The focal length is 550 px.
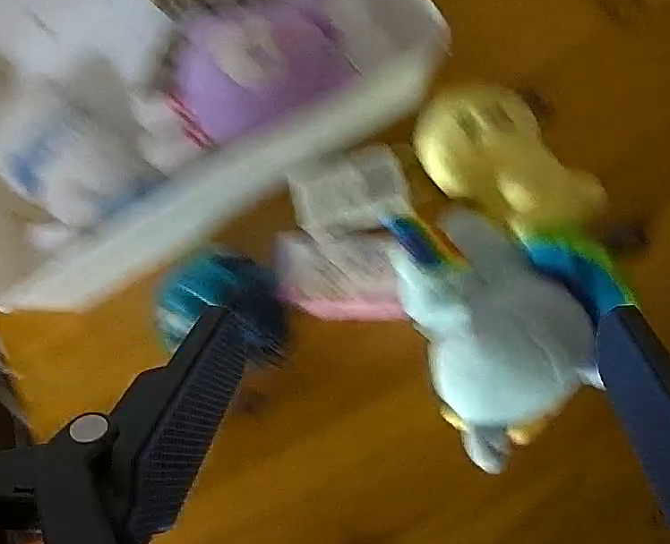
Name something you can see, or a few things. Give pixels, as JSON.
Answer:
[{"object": "pale blue rainbow toy", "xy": [504, 342]}]

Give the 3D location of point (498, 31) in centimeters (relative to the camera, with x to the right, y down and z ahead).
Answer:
(10.0, -14.8, 30.5)

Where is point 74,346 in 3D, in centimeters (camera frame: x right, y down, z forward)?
(-15.9, 5.1, 30.8)

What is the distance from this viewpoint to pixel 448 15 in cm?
31.1

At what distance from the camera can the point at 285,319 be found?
0.29 metres

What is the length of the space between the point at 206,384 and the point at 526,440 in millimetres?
209

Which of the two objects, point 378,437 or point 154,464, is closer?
point 154,464

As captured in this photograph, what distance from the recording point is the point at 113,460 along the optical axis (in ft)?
0.25

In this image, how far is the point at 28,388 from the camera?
309mm

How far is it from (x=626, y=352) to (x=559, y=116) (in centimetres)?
23.6

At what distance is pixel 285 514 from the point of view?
0.28 metres

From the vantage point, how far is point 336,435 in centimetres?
27.8

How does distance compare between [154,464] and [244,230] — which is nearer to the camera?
[154,464]

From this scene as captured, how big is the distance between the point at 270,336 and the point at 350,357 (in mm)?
43

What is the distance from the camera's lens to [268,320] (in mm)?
289

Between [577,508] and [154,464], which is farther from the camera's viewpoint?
[577,508]

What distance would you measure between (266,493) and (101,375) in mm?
116

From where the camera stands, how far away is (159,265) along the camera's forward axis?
31.2 centimetres
